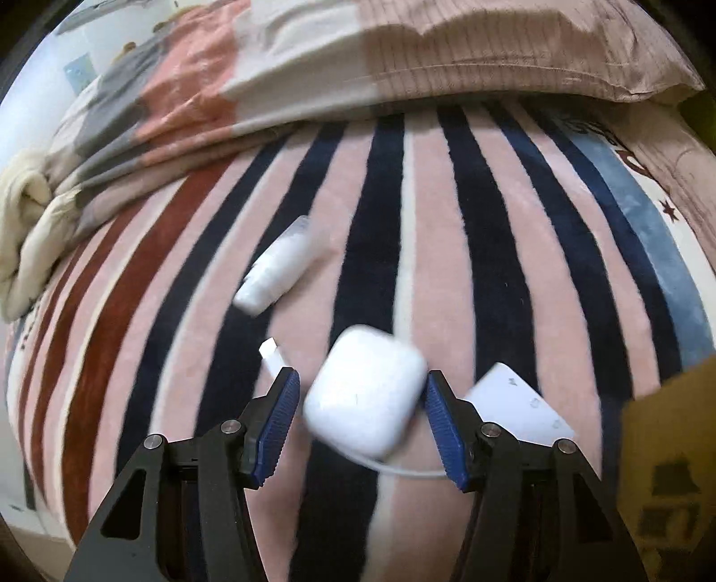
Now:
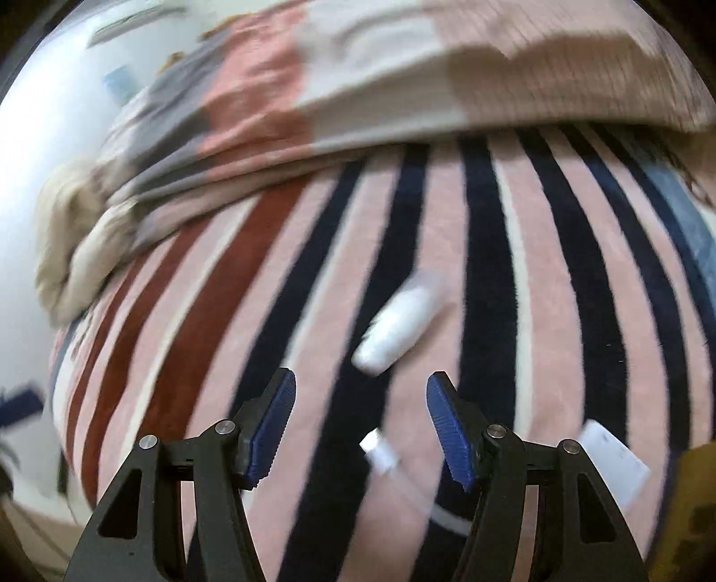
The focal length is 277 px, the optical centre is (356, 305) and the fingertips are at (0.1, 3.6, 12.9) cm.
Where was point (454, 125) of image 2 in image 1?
[365, 100]
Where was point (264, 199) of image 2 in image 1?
[191, 180]
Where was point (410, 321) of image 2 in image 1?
[286, 264]
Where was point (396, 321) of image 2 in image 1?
[272, 263]
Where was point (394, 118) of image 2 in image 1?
[310, 98]
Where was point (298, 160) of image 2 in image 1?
[223, 141]
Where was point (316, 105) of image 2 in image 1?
[239, 89]
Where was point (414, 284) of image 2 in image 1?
[292, 231]
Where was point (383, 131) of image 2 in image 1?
[298, 110]
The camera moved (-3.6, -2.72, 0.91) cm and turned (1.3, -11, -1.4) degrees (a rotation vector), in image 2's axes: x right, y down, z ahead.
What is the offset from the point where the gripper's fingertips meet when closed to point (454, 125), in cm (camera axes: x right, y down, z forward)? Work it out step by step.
Same point in image 1: (365, 100)
Lens distortion: too large to triangulate
Depth ≈ 21.1 cm
Right of the camera ≈ 9.4 cm
Down from the camera ≈ -17.3 cm
From the fingertips = (right, down, depth) - fingertips = (9.4, -17.3, 21.1) - (0.1, 3.6, 12.9) = (9.3, -20.9, 8.2) cm
If I closed now, would that point be between the fingertips? no
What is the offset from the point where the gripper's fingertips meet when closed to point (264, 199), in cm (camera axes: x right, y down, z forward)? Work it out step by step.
Same point in image 1: (191, 180)
Lens distortion: too large to triangulate
Depth ≈ 30.3 cm
Right of the camera ≈ -11.2 cm
Down from the camera ≈ -12.8 cm
From the fingertips = (right, down, depth) - fingertips = (-11.2, -12.8, 30.3) - (0.1, 3.6, 12.9) = (-11.3, -16.4, 17.4) cm
If I closed now, would that point be between the fingertips? no
